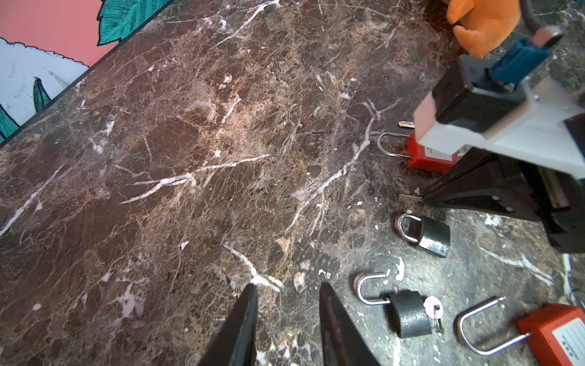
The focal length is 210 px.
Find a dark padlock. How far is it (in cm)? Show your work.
Pixel: (429, 233)
Endpoints: (418, 245), (430, 218)
Apparent span = sqrt((430 - 418)**2 + (245 - 218)**2) = 30 px
Physical span ~ 3.0 cm
Depth = focal length * physical span / apparent span = 210 * 3.0 / 30 = 21.0 cm
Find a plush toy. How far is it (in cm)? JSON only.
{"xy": [488, 18], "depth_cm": 28.6}
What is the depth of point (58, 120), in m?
0.258
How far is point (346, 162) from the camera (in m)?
0.247
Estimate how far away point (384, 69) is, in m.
0.299
